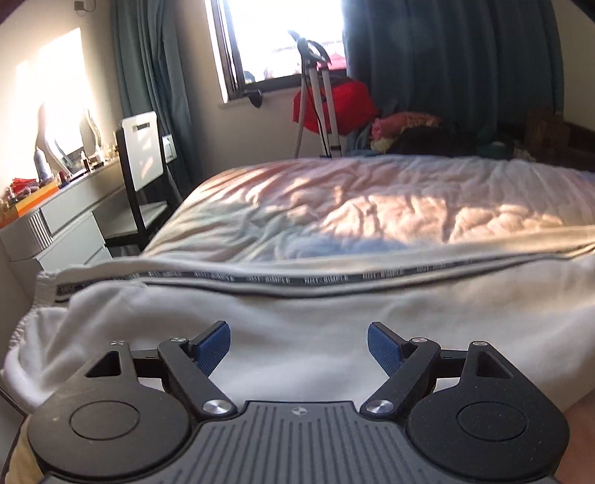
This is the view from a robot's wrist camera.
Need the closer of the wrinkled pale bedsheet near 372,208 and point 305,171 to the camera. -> The wrinkled pale bedsheet near 372,208.
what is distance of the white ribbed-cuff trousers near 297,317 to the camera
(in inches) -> 9 in.
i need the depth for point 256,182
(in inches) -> 22 in.
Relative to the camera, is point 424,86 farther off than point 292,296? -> Yes.
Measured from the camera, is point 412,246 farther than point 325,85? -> No.
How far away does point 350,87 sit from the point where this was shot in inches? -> 44 in.
